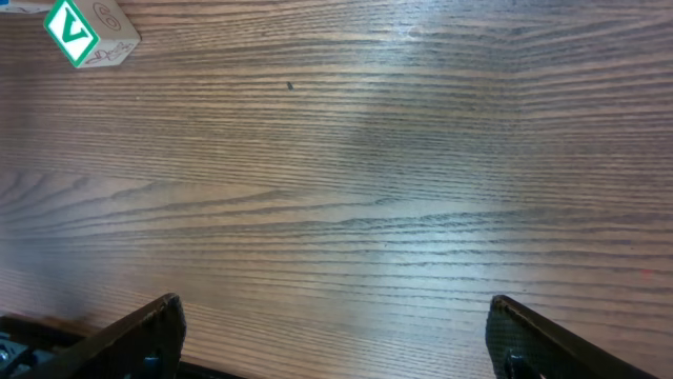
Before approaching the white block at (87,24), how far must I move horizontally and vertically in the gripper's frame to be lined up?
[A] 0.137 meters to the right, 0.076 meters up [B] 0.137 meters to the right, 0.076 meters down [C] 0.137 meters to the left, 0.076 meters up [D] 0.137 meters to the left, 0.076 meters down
[C] 0.137 meters to the left, 0.076 meters up
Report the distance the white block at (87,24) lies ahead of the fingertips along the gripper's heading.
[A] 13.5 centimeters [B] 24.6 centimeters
[A] 13.5 centimeters
